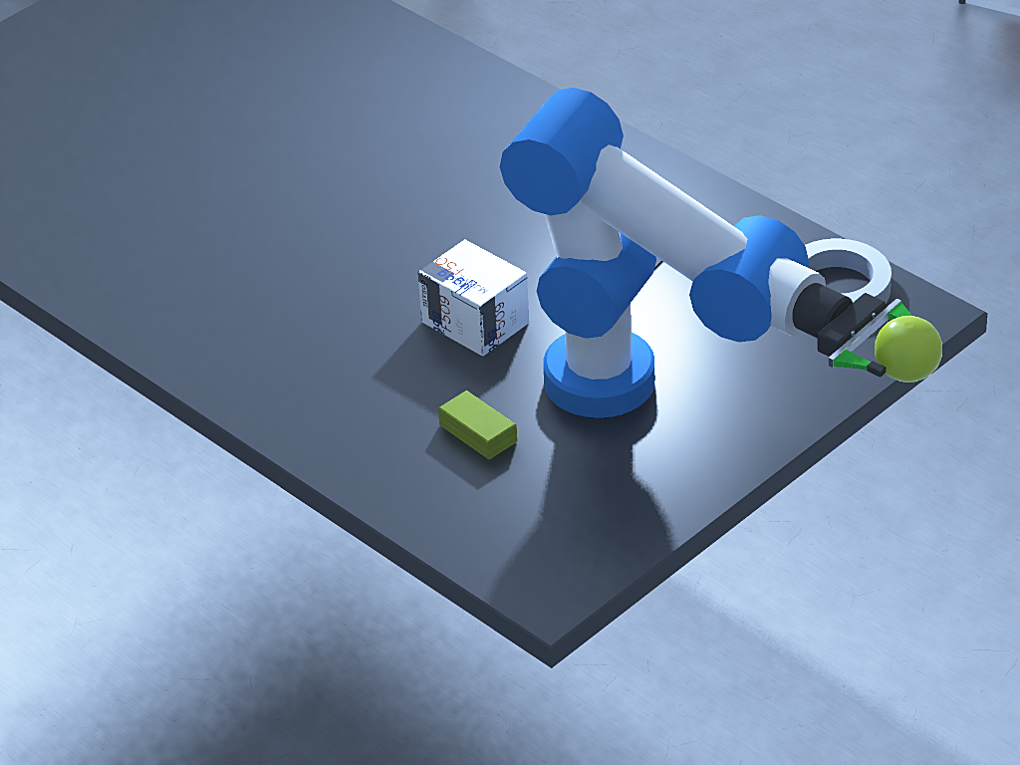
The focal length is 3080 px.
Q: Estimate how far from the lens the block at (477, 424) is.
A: 3.13 m.
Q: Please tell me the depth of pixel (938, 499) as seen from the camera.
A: 3.94 m.
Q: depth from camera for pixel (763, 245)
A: 3.06 m.
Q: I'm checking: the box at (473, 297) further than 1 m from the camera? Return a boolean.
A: True
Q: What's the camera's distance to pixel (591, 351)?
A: 3.14 m.
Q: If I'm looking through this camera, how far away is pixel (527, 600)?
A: 2.97 m.
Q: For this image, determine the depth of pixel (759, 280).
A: 3.03 m.
